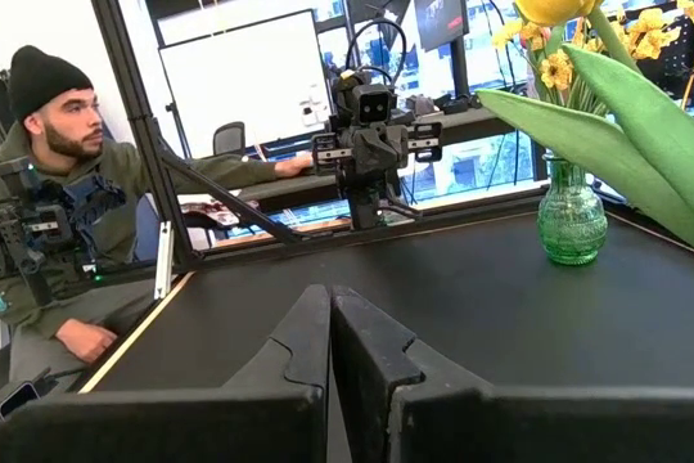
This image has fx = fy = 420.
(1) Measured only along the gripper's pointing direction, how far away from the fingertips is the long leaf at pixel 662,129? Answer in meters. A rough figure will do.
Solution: 0.02 m.
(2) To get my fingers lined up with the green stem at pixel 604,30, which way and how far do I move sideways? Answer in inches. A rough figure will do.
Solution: Right by 4 in.
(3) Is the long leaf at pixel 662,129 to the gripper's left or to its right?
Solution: Right.
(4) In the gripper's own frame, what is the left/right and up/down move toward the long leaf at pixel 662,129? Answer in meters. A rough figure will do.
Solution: Right by 0.09 m, up by 0.04 m.
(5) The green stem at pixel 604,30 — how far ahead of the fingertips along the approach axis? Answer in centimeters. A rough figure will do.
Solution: 7 cm.
